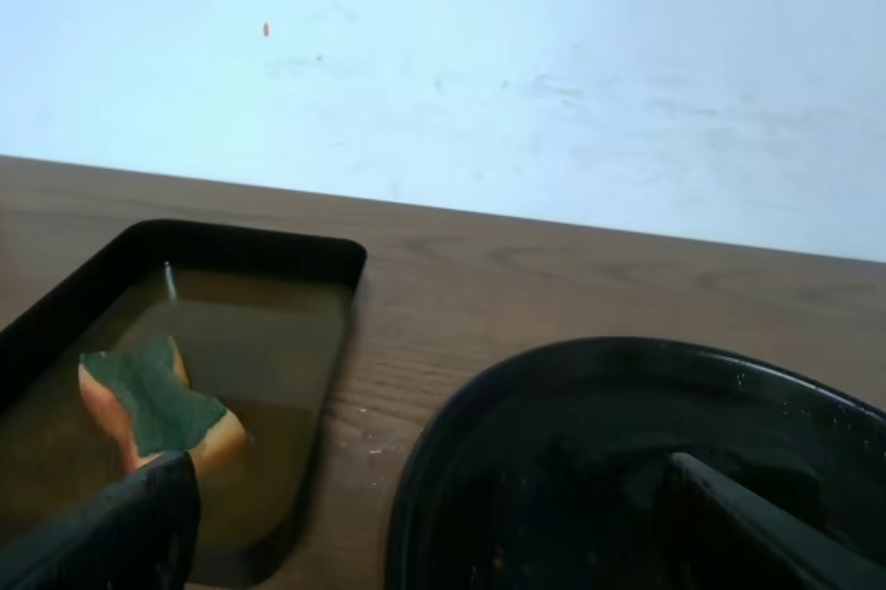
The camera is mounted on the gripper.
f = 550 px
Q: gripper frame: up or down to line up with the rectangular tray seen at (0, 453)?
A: down
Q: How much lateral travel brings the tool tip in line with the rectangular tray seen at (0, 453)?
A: 219 mm to the left
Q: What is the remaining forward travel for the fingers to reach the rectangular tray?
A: 140 mm
